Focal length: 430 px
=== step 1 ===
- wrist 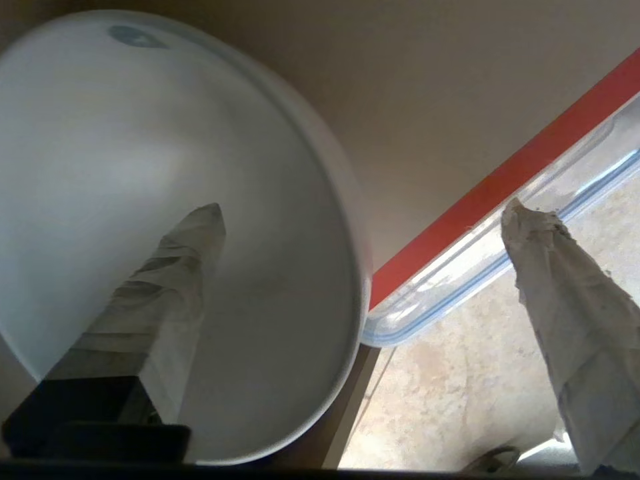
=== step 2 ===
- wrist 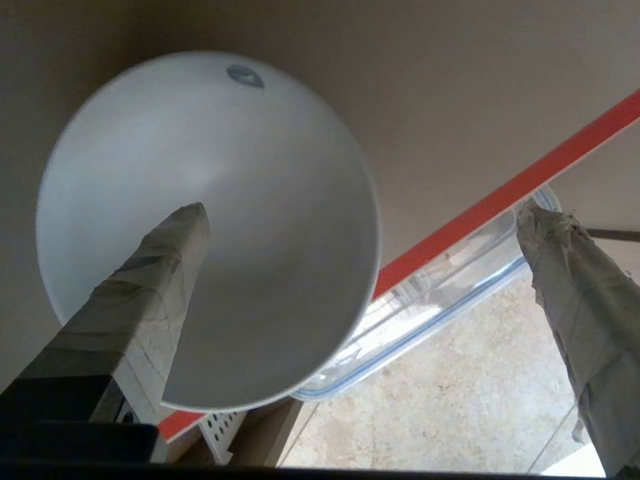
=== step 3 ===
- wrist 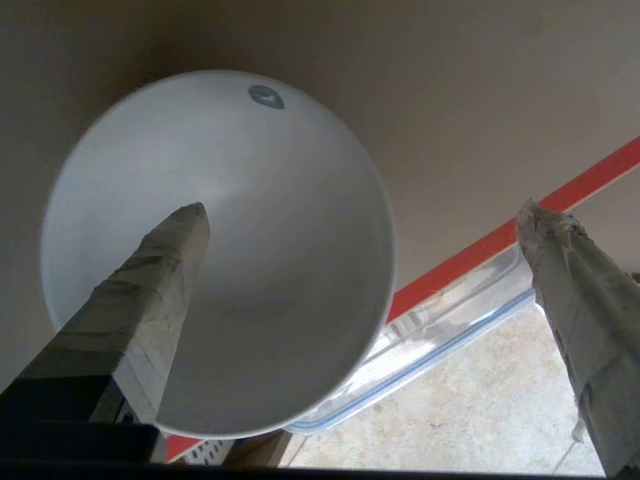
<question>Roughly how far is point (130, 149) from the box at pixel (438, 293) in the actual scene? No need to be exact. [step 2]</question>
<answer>294 mm.</answer>
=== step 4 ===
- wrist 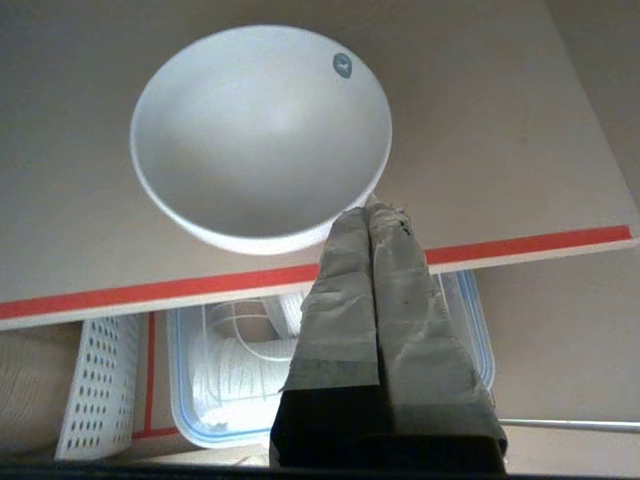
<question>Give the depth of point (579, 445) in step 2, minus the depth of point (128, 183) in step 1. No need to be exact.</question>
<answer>508 mm.</answer>
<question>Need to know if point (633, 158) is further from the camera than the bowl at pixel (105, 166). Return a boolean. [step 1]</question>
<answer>True</answer>
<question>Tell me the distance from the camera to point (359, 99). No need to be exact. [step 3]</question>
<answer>199 mm.</answer>
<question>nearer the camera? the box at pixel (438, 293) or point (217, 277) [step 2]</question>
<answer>Point (217, 277).</answer>
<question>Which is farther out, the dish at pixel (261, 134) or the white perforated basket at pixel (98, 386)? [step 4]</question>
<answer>The white perforated basket.</answer>
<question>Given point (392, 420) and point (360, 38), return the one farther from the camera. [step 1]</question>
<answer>Point (392, 420).</answer>
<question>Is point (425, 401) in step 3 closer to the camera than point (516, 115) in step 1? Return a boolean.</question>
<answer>False</answer>
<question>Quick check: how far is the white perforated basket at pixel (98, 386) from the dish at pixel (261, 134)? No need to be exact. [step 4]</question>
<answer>381 mm.</answer>
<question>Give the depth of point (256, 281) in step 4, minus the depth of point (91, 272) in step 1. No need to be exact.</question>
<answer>81 mm.</answer>
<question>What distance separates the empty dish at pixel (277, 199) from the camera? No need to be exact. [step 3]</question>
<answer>171 mm.</answer>
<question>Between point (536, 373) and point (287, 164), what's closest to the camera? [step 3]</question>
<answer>Point (287, 164).</answer>
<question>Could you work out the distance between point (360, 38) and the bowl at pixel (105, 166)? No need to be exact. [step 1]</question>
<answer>93 mm.</answer>
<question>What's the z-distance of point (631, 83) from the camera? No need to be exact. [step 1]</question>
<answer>115 mm.</answer>
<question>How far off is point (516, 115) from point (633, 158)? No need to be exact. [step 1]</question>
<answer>214 mm.</answer>
